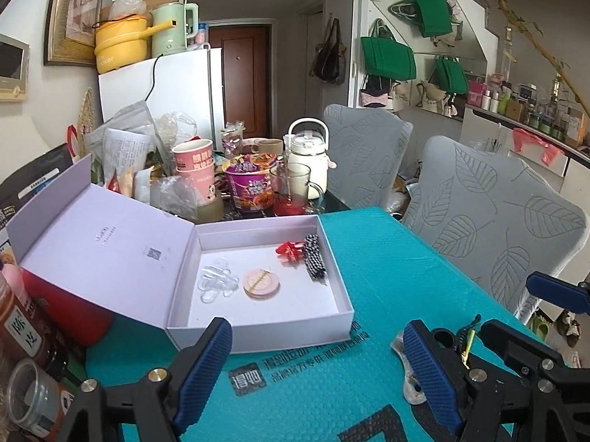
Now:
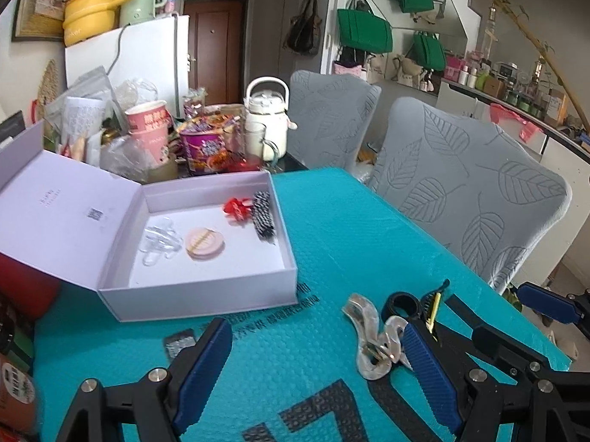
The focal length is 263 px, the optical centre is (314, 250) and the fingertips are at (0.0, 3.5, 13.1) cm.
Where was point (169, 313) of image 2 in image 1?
[233, 348]
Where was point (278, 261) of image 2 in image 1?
[330, 301]
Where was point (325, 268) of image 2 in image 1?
[373, 307]
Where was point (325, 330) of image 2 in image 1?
[376, 363]
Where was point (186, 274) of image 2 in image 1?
[247, 313]
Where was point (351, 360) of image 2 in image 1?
[398, 388]
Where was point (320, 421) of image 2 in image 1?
[372, 440]
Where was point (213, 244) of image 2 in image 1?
[270, 284]
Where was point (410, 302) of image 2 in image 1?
[448, 336]
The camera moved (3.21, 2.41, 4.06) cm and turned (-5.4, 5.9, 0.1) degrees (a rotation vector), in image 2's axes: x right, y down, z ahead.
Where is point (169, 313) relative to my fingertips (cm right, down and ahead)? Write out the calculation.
Same point in image 1: (233, 348)
Lens distortion: too large to triangulate
Depth by eye ≈ 25.6 cm
Right of the camera ≈ -16.2 cm
Down from the camera ≈ 7.1 cm
Offset = (right, down, depth) − fingertips = (-16.2, 7.1, 25.6) − (0.0, 3.5, 13.1) = (-16.2, 3.6, 12.5) cm
Would closing now pinch that exact spot? no
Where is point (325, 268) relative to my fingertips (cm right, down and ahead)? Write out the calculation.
Same point in image 1: (373, 307)
Lens distortion: too large to triangulate
Depth by eye ≈ 34.4 cm
Right of the camera ≈ 1.4 cm
Down from the camera ≈ 2.5 cm
Offset = (right, down, depth) − fingertips = (1.4, 2.5, 34.4) − (0.0, 3.5, 13.1) = (1.4, -1.0, 21.3) cm
Would closing now pinch that exact spot? no
